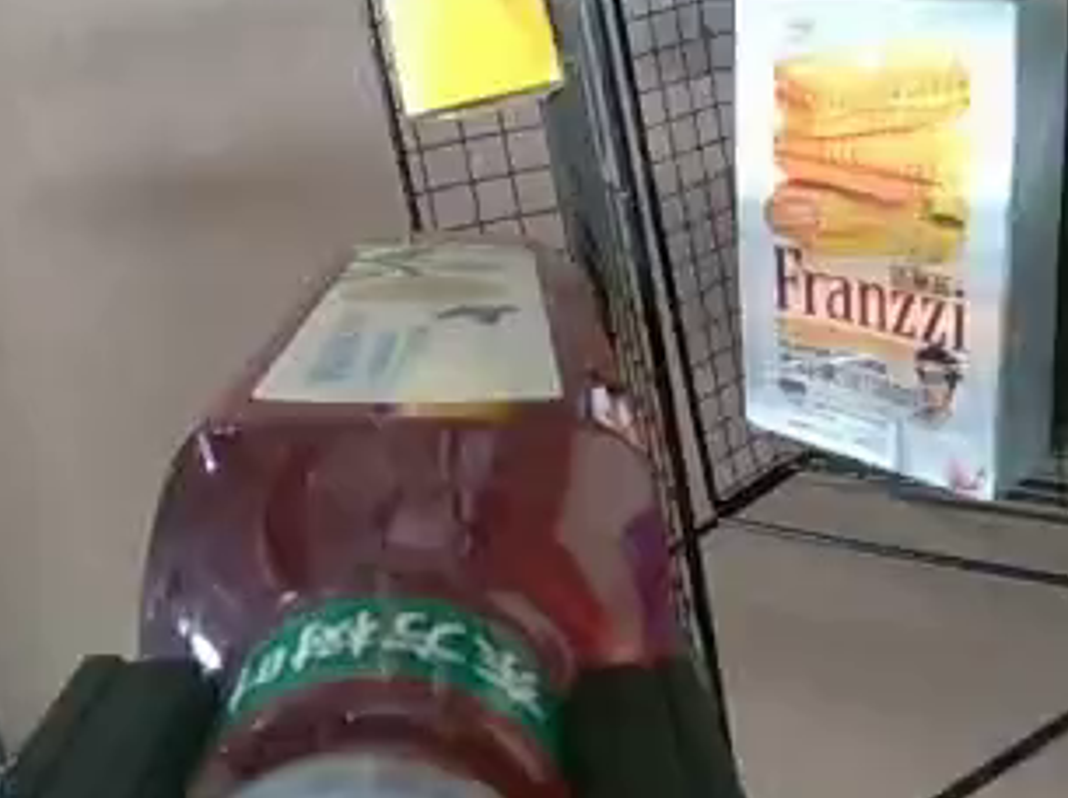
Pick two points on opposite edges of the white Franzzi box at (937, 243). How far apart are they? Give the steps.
Physical size: about 10.2 cm
Endpoints: (740, 243), (1059, 243)
Size in pixels = 1059 - 740 = 319 px
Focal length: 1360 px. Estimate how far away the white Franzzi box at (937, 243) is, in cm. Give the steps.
Distance = focal length * physical size / size in pixels = 1360 * 10.2 / 319 = 43.5 cm
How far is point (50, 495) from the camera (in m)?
1.154
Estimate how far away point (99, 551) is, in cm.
111.4
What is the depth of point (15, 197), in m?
1.024
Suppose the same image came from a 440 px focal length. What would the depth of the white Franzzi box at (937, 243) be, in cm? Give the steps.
Distance = focal length * physical size / size in pixels = 440 * 10.2 / 319 = 14.1 cm
